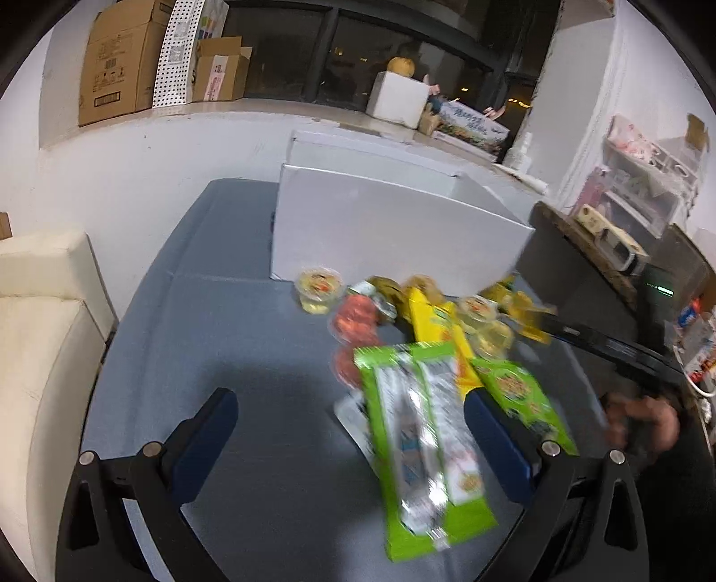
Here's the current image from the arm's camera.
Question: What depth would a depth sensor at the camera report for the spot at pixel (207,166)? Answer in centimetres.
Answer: 43.7cm

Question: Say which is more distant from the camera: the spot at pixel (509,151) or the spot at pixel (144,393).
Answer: the spot at pixel (509,151)

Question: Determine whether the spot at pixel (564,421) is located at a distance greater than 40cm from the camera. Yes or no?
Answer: no

